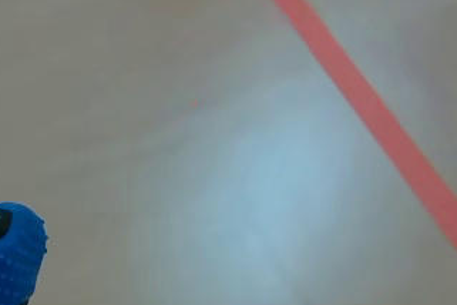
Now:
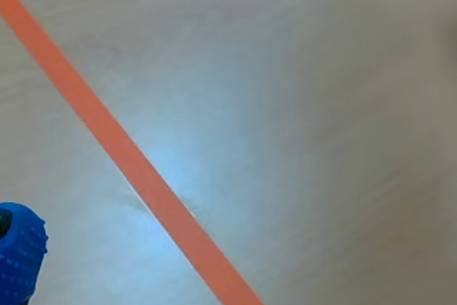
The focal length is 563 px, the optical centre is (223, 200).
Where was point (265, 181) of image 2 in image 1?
out of view
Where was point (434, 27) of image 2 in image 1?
out of view
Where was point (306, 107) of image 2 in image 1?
out of view
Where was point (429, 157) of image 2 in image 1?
out of view
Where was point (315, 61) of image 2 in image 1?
out of view
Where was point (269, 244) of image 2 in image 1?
out of view
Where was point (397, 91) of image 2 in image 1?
out of view
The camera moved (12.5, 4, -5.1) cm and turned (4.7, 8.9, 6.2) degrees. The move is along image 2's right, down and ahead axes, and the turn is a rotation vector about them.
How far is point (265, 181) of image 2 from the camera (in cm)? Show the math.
Same point in image 1: out of view, so can't triangulate
Estimated depth ~ 36.9 cm
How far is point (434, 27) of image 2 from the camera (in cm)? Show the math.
Same point in image 1: out of view, so can't triangulate
Estimated depth ~ 46.8 cm
